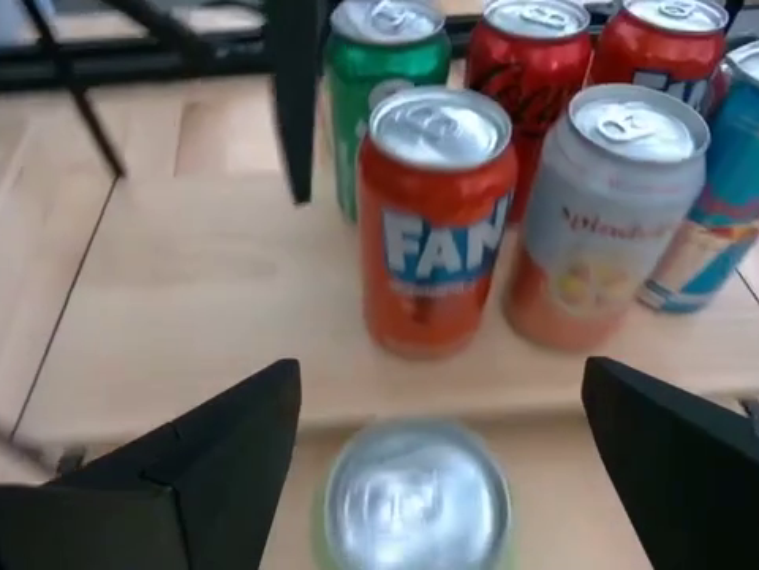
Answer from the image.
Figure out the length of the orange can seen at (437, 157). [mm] roughly 122 millimeters
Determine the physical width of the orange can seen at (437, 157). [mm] roughly 57 millimeters
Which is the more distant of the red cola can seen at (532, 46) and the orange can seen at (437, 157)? the red cola can
